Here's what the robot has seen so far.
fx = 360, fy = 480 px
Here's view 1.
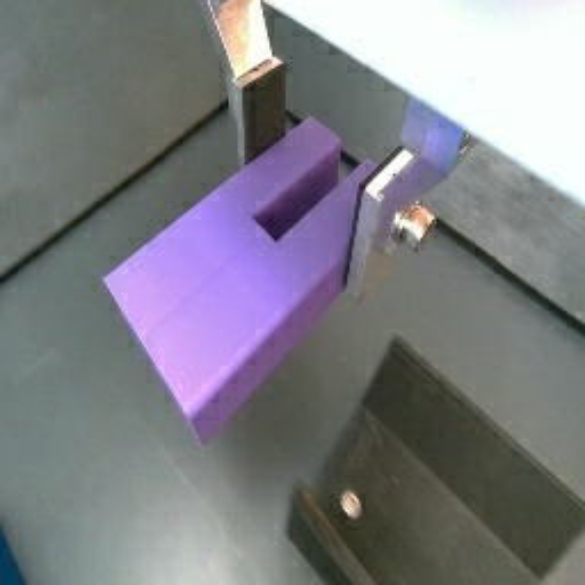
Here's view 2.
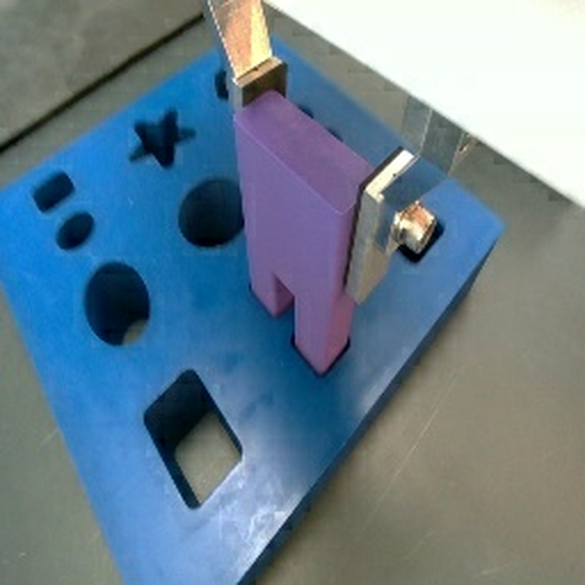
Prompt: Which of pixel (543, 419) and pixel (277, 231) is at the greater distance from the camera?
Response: pixel (543, 419)

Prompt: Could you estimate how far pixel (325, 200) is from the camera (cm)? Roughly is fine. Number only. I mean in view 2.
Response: 12

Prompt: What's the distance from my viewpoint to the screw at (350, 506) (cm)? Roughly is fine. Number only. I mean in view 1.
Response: 20

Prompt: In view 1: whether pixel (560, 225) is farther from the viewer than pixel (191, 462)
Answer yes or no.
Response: Yes

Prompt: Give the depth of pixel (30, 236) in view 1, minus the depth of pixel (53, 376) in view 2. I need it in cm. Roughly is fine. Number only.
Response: 11

